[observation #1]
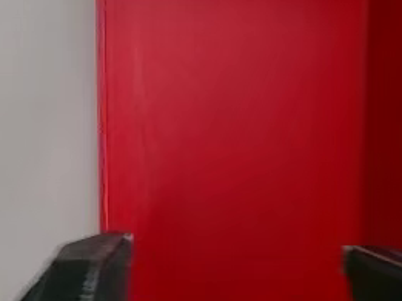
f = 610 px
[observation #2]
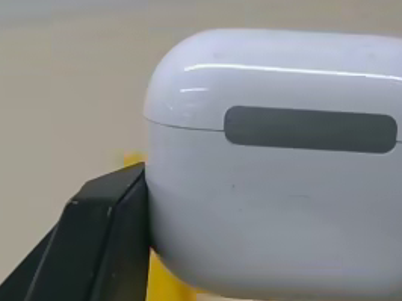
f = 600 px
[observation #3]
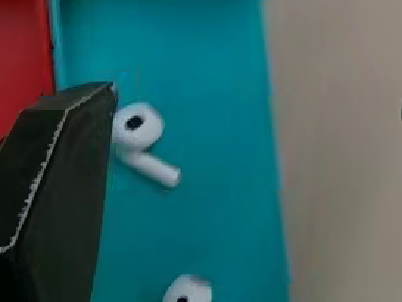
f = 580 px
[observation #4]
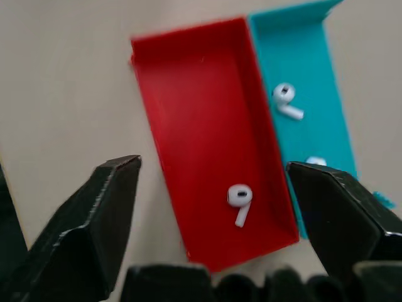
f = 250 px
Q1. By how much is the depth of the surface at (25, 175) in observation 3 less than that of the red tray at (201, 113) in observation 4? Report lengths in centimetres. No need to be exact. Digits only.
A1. 11

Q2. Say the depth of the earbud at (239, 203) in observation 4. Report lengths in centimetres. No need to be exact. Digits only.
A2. 17

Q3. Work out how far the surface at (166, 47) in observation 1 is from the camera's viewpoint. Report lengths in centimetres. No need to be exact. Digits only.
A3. 16

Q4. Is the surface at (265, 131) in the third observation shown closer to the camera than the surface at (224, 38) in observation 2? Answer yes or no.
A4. no

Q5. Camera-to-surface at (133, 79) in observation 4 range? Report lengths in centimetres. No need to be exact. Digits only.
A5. 16

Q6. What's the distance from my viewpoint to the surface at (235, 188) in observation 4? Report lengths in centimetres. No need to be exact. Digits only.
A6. 17

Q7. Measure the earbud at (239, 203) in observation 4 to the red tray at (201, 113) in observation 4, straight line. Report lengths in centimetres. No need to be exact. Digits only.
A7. 7

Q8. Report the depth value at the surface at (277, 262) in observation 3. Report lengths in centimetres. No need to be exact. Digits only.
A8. 19

